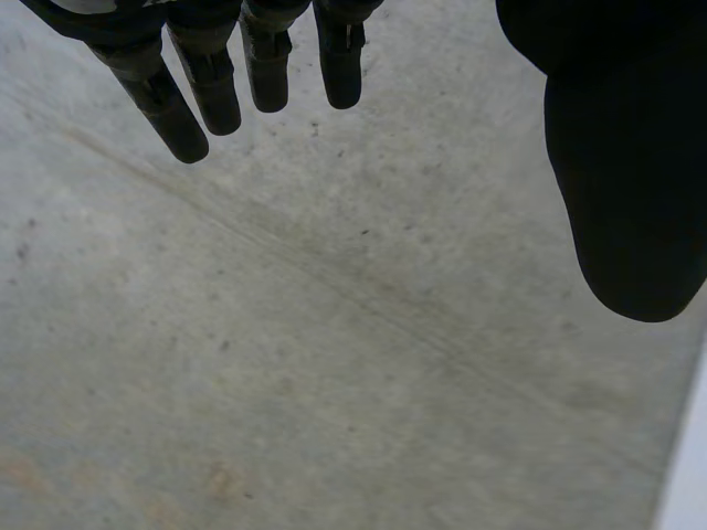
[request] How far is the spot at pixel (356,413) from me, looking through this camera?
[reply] 0.477 m
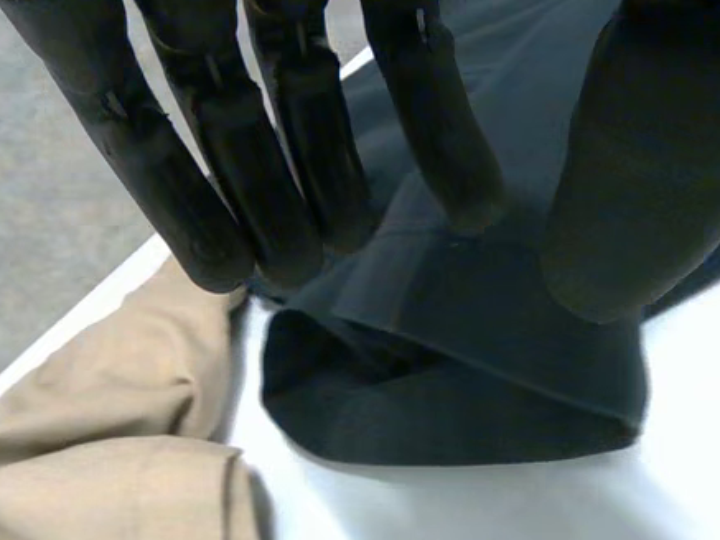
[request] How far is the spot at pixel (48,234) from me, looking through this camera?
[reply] 0.637 m
